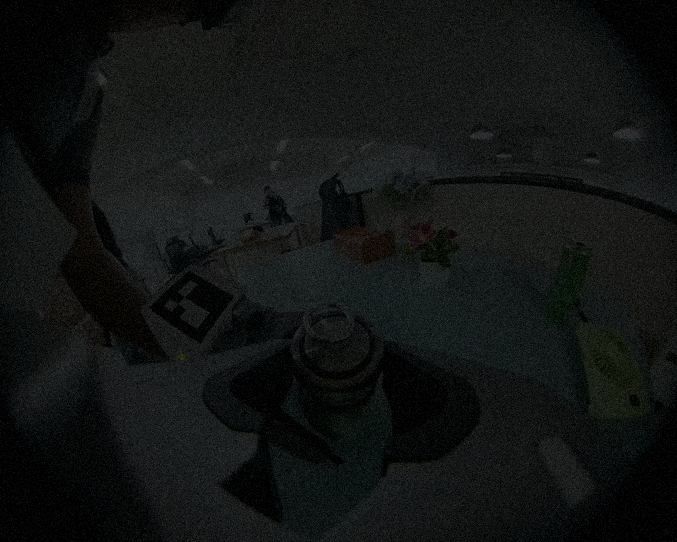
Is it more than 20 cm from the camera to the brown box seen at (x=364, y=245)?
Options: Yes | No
Yes
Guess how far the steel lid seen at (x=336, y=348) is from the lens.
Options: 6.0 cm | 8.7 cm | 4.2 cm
8.7 cm
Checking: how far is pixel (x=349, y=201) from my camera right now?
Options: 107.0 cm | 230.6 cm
107.0 cm
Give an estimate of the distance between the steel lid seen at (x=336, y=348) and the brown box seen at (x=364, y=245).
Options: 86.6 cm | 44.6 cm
44.6 cm
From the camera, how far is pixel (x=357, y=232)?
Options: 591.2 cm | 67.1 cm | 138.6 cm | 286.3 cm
67.1 cm
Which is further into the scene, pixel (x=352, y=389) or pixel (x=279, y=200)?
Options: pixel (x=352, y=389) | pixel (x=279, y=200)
pixel (x=279, y=200)
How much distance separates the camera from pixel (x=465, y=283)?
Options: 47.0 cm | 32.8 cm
32.8 cm
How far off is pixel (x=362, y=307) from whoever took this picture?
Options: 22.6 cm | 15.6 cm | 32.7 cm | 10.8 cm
32.7 cm
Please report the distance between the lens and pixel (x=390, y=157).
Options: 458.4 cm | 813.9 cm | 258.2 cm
458.4 cm
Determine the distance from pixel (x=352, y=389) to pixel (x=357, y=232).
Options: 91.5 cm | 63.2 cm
63.2 cm
